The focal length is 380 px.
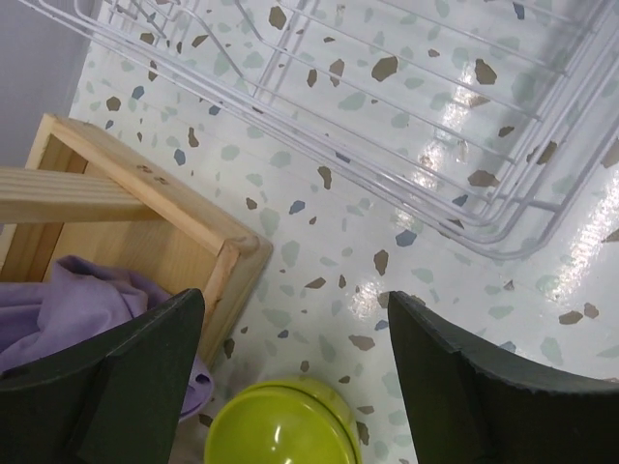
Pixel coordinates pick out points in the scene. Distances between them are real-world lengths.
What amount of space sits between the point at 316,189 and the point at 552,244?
17.4 centimetres

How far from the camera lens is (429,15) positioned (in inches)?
10.69

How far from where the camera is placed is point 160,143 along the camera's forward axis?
35.7 cm

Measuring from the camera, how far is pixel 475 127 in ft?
0.869

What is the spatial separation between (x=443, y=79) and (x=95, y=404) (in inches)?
11.03

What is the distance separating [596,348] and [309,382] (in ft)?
0.650

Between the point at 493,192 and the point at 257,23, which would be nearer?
the point at 493,192

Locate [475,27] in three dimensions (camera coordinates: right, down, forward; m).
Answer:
(0.112, -0.146, 0.262)

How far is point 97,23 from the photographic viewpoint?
1.218 ft

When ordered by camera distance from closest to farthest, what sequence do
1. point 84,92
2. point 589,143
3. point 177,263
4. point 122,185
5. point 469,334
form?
point 469,334, point 589,143, point 122,185, point 177,263, point 84,92

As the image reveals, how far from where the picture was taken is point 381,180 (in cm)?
28.9

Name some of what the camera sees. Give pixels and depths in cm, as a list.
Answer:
- lime green bowl (281,425): 29.0 cm
- rack (387,116): 28.5 cm

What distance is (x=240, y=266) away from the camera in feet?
0.923

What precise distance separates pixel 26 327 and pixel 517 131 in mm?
422

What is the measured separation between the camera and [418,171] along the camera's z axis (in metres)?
0.279

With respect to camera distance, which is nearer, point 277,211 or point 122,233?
point 277,211

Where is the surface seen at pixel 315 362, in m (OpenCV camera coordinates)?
(0.000, 0.106, 0.313)

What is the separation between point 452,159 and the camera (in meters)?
0.271
